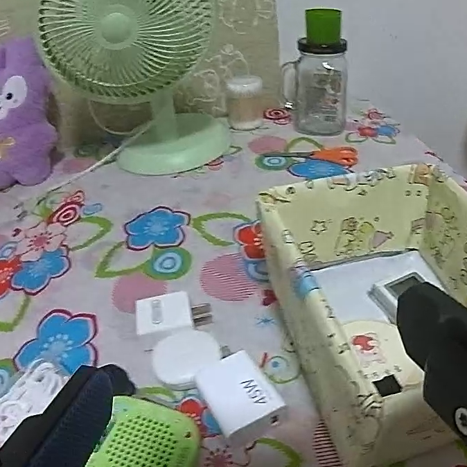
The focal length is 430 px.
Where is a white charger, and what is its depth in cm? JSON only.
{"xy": [244, 404], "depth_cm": 26.0}
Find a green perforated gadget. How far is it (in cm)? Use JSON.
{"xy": [144, 456], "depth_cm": 24.6}
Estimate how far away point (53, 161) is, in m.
0.60
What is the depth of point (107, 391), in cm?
10.5
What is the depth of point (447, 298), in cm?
8.5
